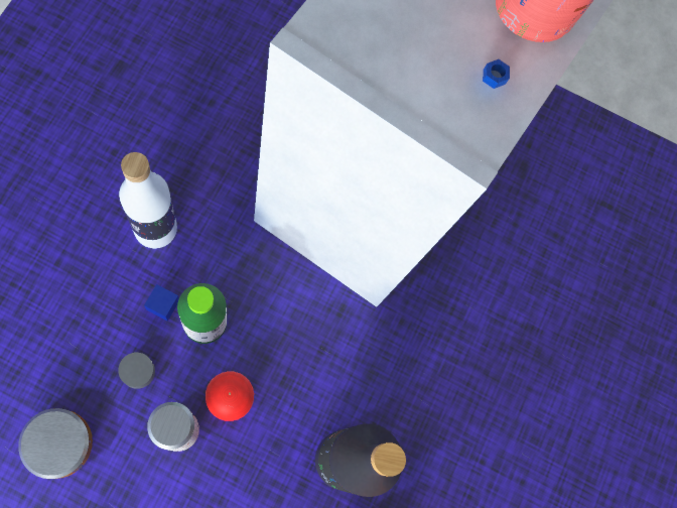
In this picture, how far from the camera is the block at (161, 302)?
About 97.9 centimetres.
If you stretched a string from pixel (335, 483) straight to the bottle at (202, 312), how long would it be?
About 24.8 centimetres.
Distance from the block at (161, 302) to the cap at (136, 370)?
About 9.3 centimetres.
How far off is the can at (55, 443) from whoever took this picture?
About 91.2 centimetres.
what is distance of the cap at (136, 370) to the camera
About 95.8 centimetres.
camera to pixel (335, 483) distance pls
About 85.5 centimetres.
